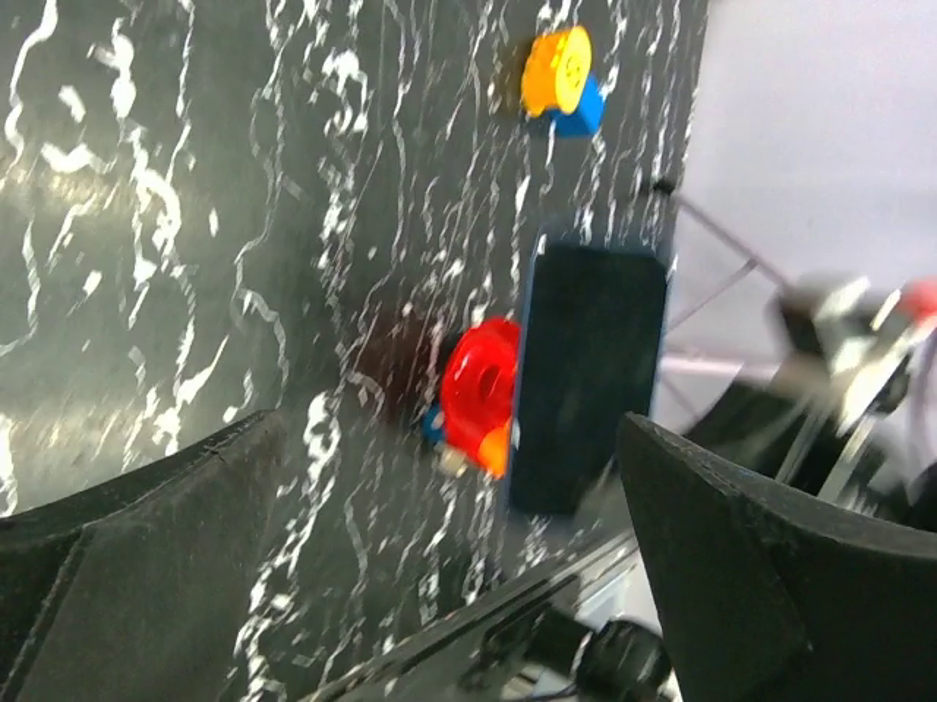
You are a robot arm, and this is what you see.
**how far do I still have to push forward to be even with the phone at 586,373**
~3.4 inches

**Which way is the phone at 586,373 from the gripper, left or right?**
right

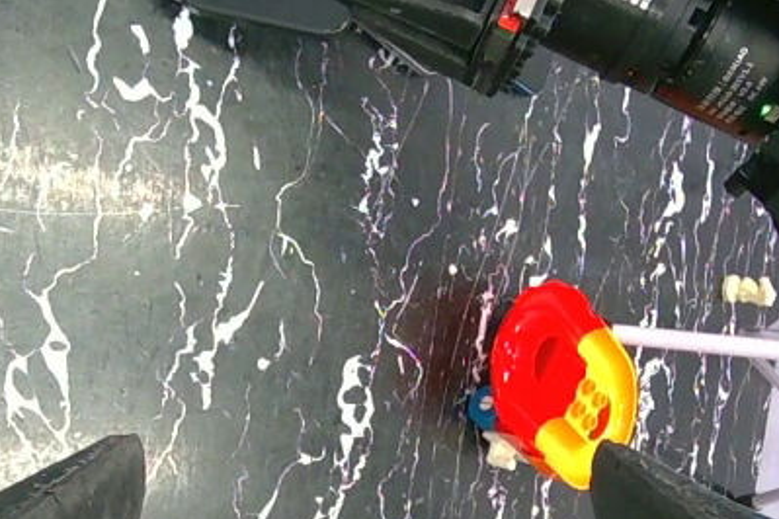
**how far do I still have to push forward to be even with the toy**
~7.9 inches

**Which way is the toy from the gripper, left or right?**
right

